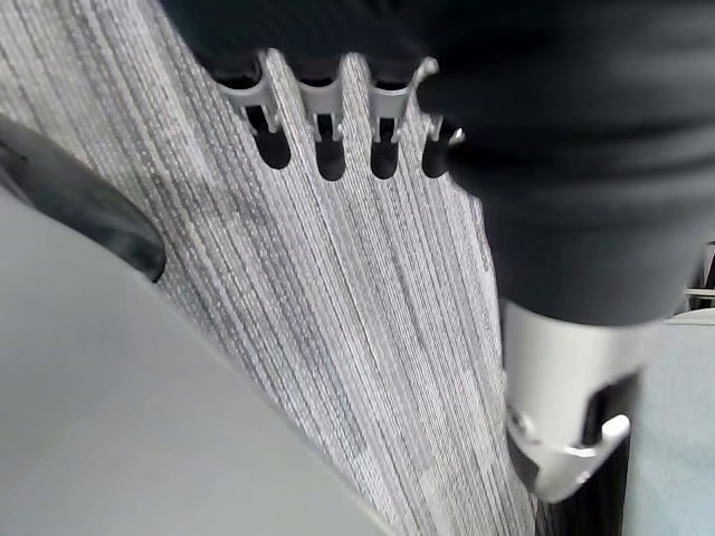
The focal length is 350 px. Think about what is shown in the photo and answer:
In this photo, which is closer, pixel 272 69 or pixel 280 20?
pixel 280 20

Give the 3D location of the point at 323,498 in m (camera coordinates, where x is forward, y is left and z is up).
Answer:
(0.104, 0.012, -0.062)

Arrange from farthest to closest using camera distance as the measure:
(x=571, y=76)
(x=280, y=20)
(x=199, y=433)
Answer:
(x=199, y=433) → (x=280, y=20) → (x=571, y=76)

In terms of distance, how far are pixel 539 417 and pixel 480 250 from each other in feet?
1.44

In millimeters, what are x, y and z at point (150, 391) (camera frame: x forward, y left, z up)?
(91, 56, -27)

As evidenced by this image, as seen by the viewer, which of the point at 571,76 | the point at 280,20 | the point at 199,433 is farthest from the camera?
the point at 199,433

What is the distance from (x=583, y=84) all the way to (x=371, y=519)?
128 mm

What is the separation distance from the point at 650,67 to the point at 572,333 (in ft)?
0.14

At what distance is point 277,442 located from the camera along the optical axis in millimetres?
105

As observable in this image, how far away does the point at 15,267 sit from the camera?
0.288 feet

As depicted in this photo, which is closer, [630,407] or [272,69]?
[630,407]

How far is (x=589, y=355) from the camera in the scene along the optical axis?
0.07 metres

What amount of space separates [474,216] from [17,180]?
443 millimetres

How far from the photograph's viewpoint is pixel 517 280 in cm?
6.6

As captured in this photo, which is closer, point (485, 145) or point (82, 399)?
point (485, 145)

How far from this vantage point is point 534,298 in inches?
2.55

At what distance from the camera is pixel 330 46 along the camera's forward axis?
0.225 ft

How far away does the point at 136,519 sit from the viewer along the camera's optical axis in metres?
0.08

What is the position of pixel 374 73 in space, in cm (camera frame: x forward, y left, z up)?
(11.1, -0.3, 6.8)

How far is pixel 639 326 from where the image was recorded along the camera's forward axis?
0.06 m

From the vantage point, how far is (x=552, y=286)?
0.06 meters

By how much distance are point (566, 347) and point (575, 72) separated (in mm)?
46

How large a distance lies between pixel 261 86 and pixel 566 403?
120mm
